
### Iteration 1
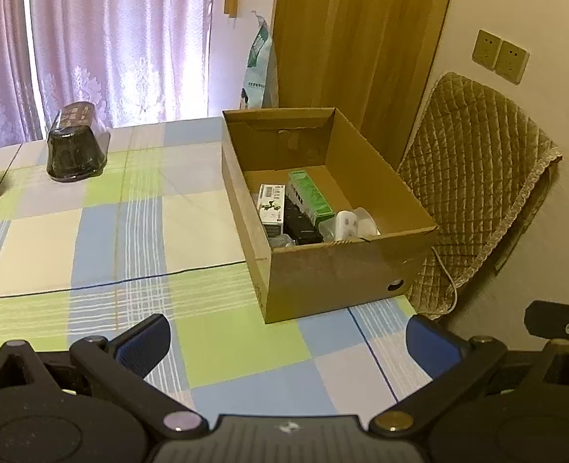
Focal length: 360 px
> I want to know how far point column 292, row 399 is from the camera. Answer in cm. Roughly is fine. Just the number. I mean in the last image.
37

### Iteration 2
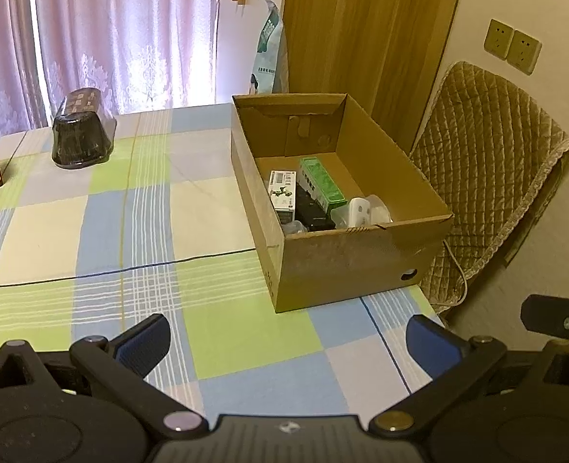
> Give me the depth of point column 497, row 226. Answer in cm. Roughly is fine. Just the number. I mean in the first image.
72
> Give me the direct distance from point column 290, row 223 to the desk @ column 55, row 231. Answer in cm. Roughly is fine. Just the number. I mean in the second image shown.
36
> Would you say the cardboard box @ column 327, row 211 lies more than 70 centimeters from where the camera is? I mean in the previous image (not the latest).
no
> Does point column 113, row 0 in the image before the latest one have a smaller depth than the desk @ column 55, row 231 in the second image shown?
no
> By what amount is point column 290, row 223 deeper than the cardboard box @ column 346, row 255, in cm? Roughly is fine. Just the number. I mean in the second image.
7
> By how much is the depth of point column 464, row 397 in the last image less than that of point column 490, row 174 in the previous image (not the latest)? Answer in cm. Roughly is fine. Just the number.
67
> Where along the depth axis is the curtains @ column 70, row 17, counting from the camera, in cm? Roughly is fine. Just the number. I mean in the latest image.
112
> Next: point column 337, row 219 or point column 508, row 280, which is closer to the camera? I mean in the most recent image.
point column 337, row 219
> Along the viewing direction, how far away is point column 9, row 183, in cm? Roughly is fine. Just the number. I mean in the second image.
54
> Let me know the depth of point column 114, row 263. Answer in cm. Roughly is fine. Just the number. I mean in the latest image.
45
